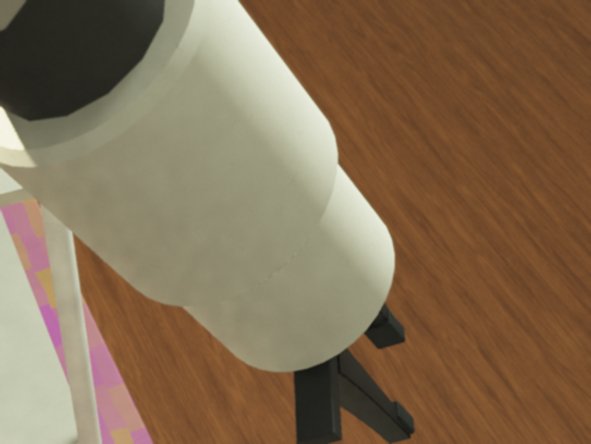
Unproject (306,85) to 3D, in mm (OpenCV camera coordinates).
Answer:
(22, -285, 2740)

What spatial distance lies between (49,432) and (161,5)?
0.646m

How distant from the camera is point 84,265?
234.9cm

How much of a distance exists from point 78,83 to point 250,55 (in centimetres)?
4.7

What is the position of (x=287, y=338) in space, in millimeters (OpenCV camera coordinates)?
(-2, 34, 390)

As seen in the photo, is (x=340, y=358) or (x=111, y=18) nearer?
(x=111, y=18)

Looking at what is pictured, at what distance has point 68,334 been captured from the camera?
826mm

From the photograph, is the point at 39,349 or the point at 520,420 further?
the point at 520,420

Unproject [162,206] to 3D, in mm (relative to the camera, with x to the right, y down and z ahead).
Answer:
(-33, -4, 328)

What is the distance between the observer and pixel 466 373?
218.3cm

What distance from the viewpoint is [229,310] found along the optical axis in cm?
37.7

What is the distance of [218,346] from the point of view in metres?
2.217

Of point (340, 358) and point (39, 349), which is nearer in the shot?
point (340, 358)

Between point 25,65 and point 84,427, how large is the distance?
2.040 feet

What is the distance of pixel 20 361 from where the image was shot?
0.964 meters

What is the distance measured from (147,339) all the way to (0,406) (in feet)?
4.246

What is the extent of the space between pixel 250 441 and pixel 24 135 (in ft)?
5.884

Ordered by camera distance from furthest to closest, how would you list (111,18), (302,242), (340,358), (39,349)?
(39,349), (340,358), (302,242), (111,18)

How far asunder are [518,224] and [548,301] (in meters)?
0.197

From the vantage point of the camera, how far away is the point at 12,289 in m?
1.016

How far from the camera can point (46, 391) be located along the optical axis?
944 mm

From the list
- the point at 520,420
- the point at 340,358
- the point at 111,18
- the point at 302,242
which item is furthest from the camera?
the point at 520,420

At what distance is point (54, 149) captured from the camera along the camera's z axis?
0.312m
